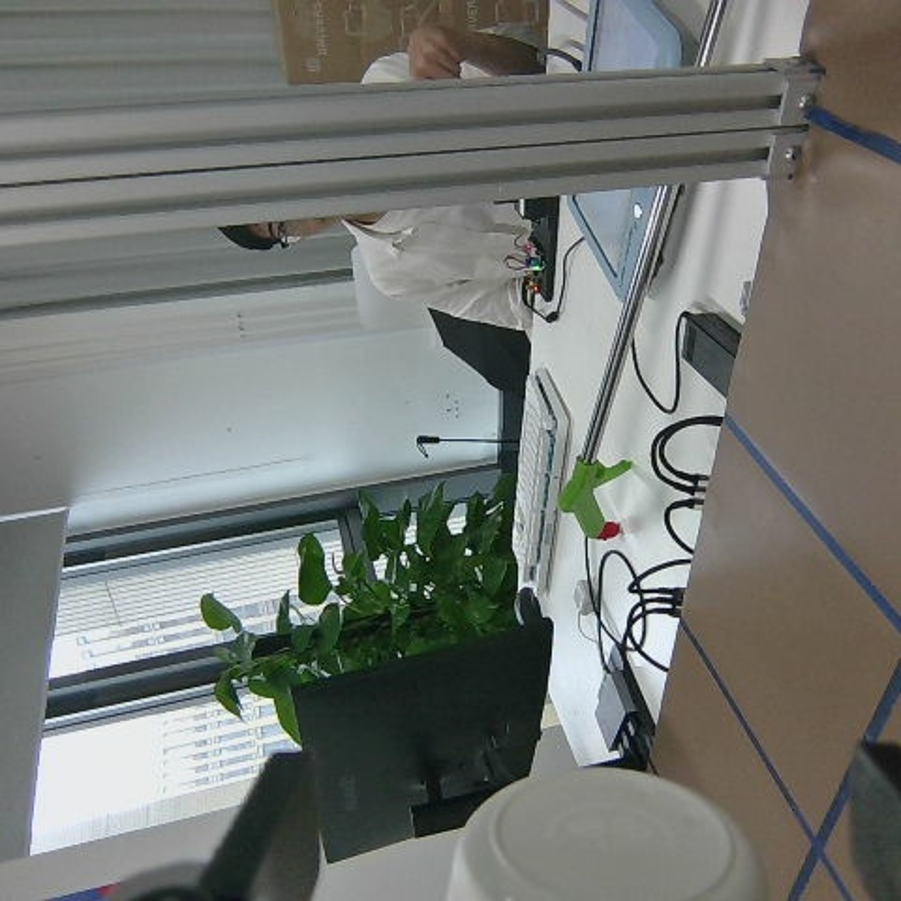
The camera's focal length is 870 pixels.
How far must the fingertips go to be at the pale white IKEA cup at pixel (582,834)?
Roughly 0.5 inches
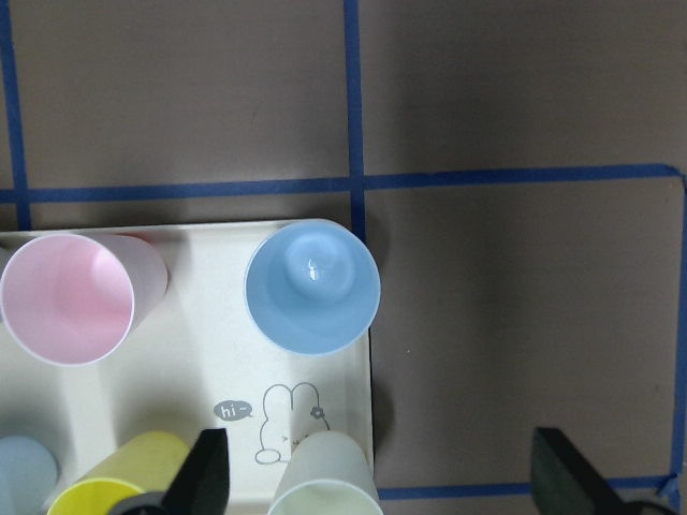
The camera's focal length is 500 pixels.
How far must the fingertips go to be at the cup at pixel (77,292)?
Roughly 10.4 inches
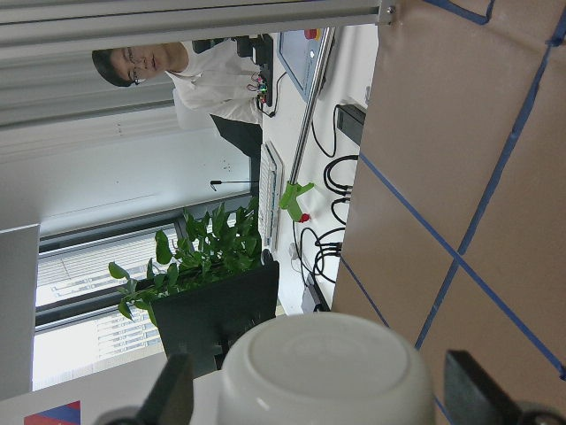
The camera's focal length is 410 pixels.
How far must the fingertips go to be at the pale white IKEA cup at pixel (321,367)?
Roughly 2.0 inches
